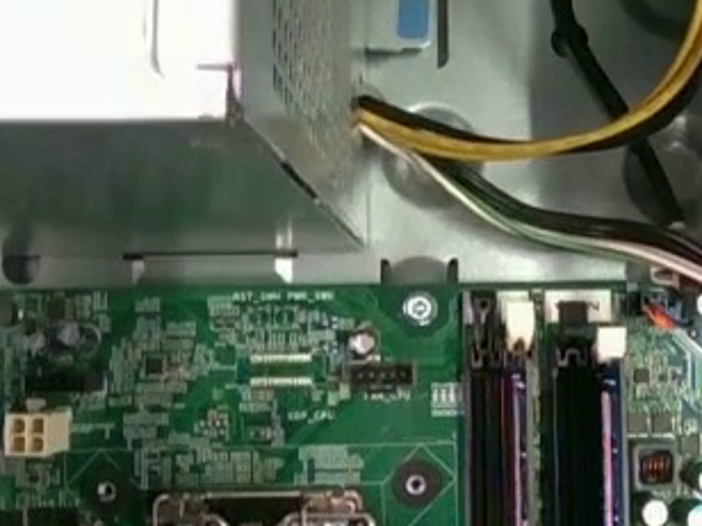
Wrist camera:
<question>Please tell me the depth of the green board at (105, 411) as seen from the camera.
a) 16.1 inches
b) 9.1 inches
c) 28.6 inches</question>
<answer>b</answer>
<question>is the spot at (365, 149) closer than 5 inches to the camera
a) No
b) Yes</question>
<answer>a</answer>
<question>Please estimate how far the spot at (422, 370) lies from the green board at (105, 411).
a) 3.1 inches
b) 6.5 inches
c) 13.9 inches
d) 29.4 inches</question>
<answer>a</answer>
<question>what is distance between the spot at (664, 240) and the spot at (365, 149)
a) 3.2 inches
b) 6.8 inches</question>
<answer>a</answer>
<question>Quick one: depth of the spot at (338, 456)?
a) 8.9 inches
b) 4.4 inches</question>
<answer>a</answer>
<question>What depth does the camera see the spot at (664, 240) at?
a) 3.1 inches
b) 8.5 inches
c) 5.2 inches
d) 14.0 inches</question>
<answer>b</answer>
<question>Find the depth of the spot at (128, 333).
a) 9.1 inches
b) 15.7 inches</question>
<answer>a</answer>
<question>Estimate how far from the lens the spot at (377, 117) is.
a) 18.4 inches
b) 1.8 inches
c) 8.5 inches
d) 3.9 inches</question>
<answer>c</answer>
